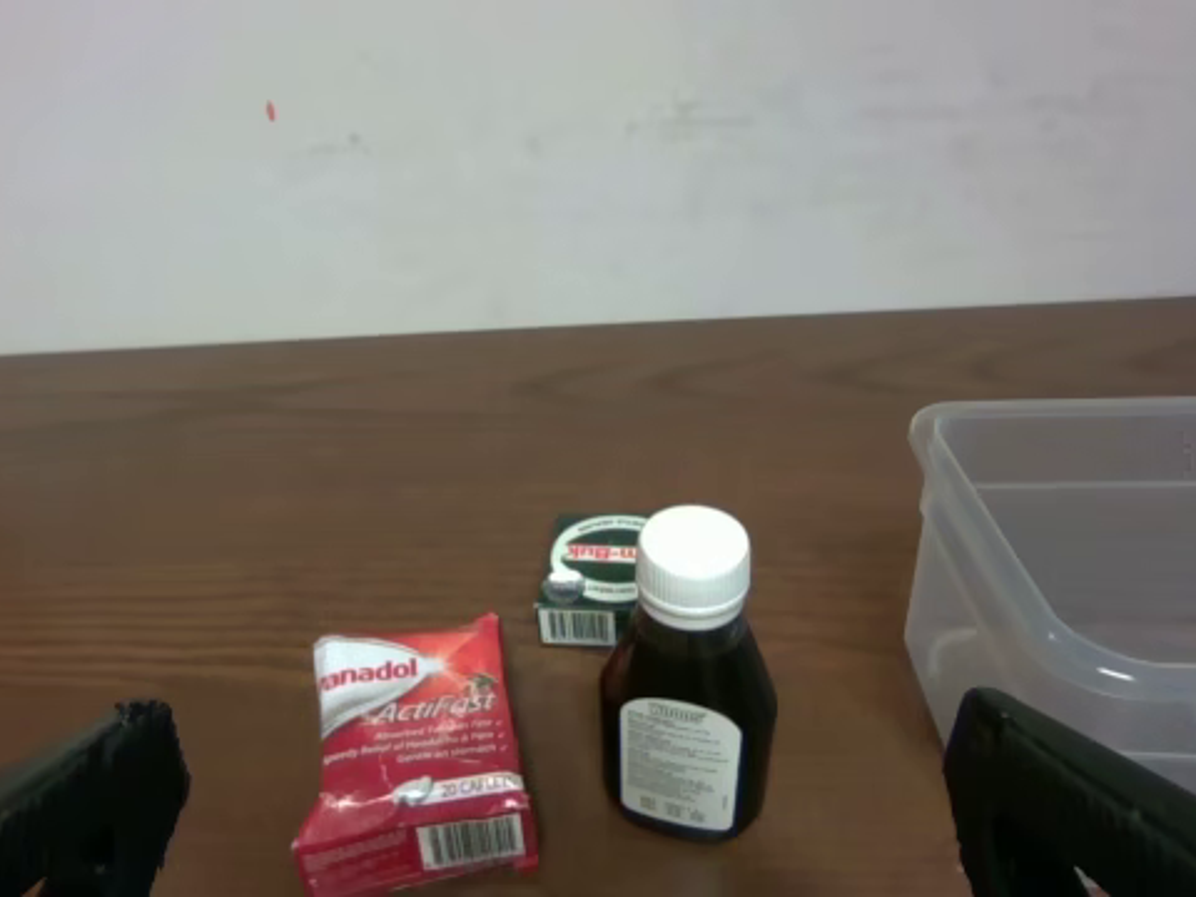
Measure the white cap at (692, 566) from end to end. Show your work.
Physical span ≈ 3.3 cm
Edge pixels: (692, 507), (692, 629)
Apparent span = 629 − 507 = 122 px
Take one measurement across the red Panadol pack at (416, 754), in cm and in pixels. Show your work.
Physical span ≈ 5.9 cm
Edge pixels: (321, 768), (513, 740)
Apparent span = √((513 − 321)² + (768 − 740)²) = 194 px
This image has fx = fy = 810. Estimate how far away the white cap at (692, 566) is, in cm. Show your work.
Distance = focal length × physical span / apparent span = 810 × 3.3 / 122 = 21.9 cm
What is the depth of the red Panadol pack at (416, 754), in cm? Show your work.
Distance = focal length × physical span / apparent span = 810 × 5.9 / 194 = 24.6 cm
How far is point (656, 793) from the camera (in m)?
0.250
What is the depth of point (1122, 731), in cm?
19.7
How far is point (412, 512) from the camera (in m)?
0.426
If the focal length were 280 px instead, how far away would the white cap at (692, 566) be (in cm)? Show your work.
Distance = focal length × physical span / apparent span = 280 × 3.3 / 122 = 7.6 cm
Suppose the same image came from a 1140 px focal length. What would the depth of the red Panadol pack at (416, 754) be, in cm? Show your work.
Distance = focal length × physical span / apparent span = 1140 × 5.9 / 194 = 34.7 cm
